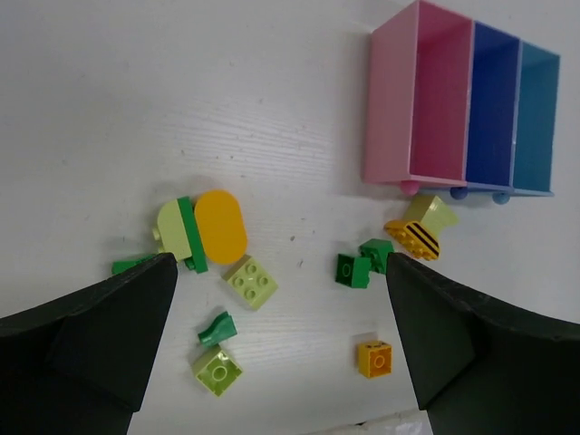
**Question:** Given the rounded yellow lego at (218, 213) and the pink container at (405, 144), which one is closer to the end-effector's fingertips?
**Answer:** the rounded yellow lego

**Question:** in the frame, does the pale yellow-green lego at (169, 233) sit left or right of the pink container at (405, 144)?
**Answer:** left

**Question:** Please state whether the pale yellow-green lego at (169, 233) is down or up from the pink container at (405, 144) in the image frame.
**Answer:** down

